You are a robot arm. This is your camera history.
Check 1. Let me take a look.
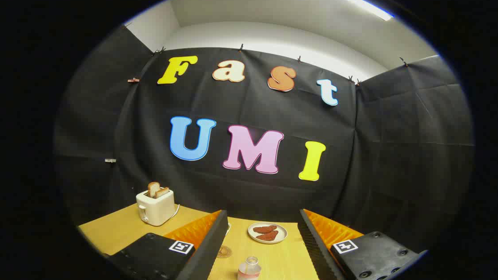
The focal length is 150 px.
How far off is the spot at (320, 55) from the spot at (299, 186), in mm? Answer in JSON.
{"answer_mm": 1419}

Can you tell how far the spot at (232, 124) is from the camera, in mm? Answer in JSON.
{"answer_mm": 883}

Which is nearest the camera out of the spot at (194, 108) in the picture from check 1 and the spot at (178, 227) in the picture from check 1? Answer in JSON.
{"answer": "spot at (178, 227) in the picture from check 1"}

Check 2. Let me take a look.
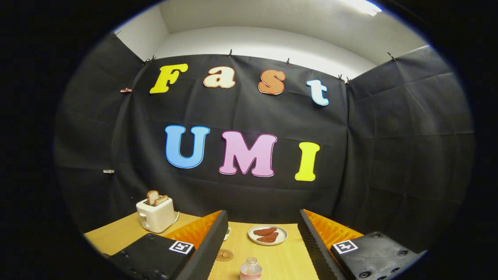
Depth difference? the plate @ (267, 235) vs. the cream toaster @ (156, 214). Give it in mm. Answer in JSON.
{"answer_mm": 101}

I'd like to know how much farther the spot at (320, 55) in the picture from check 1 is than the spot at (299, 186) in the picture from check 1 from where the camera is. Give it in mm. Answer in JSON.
{"answer_mm": 260}

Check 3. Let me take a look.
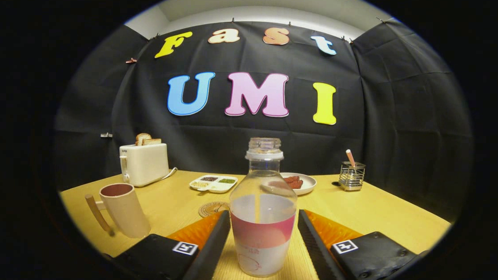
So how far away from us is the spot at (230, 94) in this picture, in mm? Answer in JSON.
{"answer_mm": 754}

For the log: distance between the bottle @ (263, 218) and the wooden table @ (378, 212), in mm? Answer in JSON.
{"answer_mm": 345}

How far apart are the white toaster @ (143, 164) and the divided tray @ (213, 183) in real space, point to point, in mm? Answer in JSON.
{"answer_mm": 272}

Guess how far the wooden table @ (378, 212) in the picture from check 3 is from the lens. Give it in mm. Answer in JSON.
{"answer_mm": 204}

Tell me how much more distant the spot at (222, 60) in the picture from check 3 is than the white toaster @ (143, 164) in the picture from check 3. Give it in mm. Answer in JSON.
{"answer_mm": 358}

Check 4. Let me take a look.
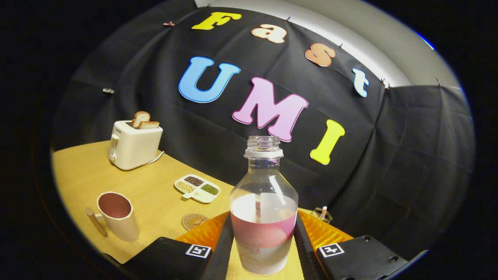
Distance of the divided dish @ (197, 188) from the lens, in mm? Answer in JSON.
{"answer_mm": 455}

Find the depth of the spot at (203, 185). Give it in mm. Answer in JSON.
{"answer_mm": 492}

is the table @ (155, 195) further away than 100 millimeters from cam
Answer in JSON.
{"answer": true}

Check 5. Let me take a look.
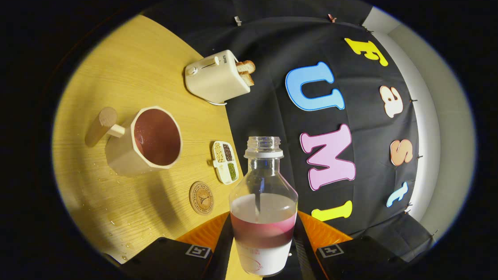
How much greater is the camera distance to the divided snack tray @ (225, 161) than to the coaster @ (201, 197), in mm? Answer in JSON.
{"answer_mm": 158}

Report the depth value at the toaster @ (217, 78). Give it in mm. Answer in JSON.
{"answer_mm": 359}

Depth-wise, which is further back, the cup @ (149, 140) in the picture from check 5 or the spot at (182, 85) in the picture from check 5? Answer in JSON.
{"answer": "spot at (182, 85) in the picture from check 5"}

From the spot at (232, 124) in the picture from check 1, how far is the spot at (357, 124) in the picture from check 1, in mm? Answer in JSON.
{"answer_mm": 960}

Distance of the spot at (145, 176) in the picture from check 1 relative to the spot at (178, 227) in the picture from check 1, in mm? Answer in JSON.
{"answer_mm": 543}

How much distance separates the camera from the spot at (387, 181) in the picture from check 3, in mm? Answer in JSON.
{"answer_mm": 508}

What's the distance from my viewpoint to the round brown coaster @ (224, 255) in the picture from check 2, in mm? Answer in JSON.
{"answer_mm": 354}

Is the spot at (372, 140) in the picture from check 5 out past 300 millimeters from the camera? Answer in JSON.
{"answer": true}

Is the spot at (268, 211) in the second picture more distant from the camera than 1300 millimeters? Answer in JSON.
{"answer": false}

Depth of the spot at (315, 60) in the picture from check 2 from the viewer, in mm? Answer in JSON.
{"answer_mm": 1161}

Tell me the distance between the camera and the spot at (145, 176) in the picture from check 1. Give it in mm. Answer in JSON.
{"answer_mm": 829}

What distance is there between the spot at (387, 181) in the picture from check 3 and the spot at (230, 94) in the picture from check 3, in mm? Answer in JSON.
{"answer_mm": 1056}

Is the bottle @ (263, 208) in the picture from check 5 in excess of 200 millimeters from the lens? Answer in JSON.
{"answer": false}

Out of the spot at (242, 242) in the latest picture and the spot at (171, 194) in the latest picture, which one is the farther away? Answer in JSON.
{"answer": "spot at (171, 194) in the latest picture"}

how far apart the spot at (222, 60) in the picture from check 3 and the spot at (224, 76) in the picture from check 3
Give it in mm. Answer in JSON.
{"answer_mm": 147}

